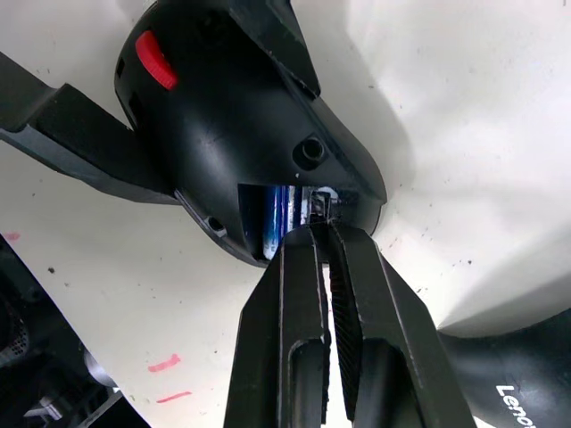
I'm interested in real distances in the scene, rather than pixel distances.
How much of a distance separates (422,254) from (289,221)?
5.7 cm

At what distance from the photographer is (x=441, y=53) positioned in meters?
0.112

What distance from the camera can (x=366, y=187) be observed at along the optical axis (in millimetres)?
112

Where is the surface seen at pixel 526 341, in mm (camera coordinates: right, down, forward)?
(88, 46, 124)

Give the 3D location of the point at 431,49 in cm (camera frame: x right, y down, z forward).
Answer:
(4.8, -5.3, 11.2)

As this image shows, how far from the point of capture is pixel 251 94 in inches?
4.05

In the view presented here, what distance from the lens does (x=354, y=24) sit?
0.373 feet

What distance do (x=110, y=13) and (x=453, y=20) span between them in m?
0.119

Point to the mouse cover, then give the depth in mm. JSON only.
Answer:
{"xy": [522, 361], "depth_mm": 124}

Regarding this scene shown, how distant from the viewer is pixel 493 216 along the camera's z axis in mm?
126

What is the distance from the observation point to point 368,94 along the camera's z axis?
4.73 inches

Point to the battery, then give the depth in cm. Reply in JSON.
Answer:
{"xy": [275, 223], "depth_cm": 12.0}

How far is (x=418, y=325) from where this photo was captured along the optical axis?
62 millimetres

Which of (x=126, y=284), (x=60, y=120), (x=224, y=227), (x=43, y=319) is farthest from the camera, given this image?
(x=43, y=319)

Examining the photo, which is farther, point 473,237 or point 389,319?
point 473,237

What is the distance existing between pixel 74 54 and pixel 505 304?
196 mm

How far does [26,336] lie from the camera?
12.72 inches

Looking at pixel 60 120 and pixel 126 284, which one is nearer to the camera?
pixel 60 120

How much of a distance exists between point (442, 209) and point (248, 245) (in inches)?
2.85
